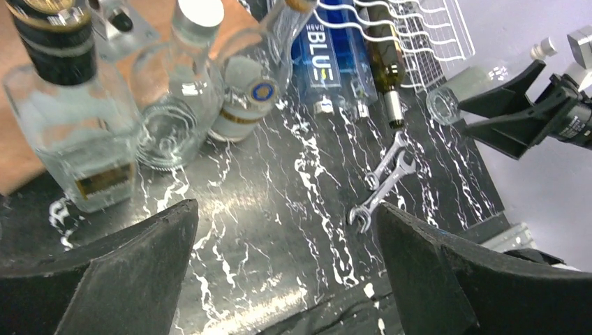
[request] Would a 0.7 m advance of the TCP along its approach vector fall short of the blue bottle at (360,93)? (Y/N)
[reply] N
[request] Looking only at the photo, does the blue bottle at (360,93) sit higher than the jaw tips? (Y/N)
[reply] Y
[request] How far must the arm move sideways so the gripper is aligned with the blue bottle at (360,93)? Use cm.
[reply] right 12.2
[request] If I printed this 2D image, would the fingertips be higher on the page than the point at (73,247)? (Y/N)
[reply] Y
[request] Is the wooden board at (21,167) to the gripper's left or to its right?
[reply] left
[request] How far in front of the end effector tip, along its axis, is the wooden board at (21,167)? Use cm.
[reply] 12.3
